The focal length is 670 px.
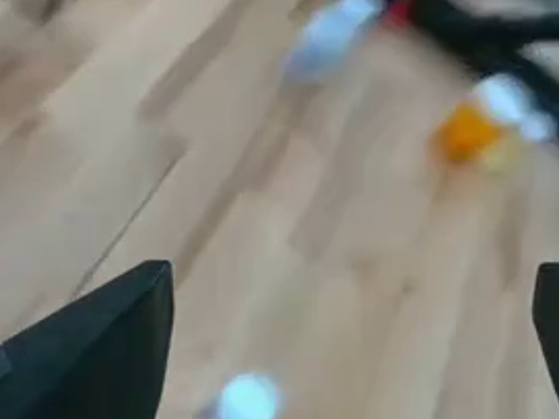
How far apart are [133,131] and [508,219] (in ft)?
1.038

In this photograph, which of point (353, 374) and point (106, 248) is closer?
point (106, 248)

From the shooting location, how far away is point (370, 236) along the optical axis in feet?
1.559

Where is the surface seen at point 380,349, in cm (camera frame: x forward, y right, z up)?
(43.1, 6.5, -8.9)

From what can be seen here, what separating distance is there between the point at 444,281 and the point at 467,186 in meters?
0.102

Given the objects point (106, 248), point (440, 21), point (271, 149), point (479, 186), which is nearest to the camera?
point (106, 248)

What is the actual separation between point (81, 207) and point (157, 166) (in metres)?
0.059

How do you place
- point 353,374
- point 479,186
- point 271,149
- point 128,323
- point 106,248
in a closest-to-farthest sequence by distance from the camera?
point 128,323 → point 106,248 → point 353,374 → point 271,149 → point 479,186

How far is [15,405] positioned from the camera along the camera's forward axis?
0.063 m

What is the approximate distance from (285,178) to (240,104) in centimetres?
6.5

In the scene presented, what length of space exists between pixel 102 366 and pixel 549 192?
1.917ft

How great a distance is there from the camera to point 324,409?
0.393 m

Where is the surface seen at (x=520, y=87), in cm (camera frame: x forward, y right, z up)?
(63.8, 23.5, 11.9)

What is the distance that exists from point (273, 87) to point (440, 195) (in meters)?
0.158

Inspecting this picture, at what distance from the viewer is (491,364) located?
18.41 inches

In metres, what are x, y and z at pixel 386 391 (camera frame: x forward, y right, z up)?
(0.419, 0.067, -0.112)

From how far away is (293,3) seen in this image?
1.862 feet

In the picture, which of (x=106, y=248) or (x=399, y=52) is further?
(x=399, y=52)

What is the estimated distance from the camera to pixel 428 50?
0.624 metres

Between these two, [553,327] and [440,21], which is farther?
[440,21]

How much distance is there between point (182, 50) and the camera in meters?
0.483

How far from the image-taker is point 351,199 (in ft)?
1.592

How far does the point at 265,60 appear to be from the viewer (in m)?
0.516
